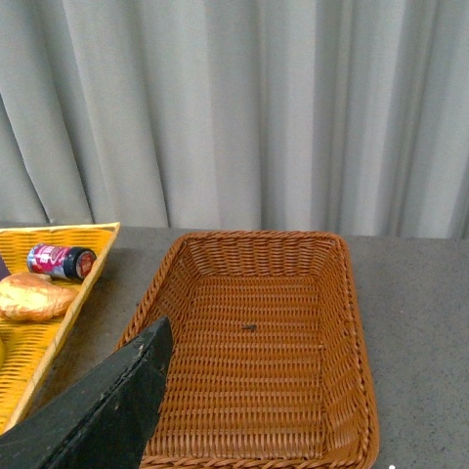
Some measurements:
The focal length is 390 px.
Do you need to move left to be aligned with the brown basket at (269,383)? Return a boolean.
true
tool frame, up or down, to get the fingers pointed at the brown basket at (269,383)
down
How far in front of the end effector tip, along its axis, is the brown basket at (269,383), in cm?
19.9
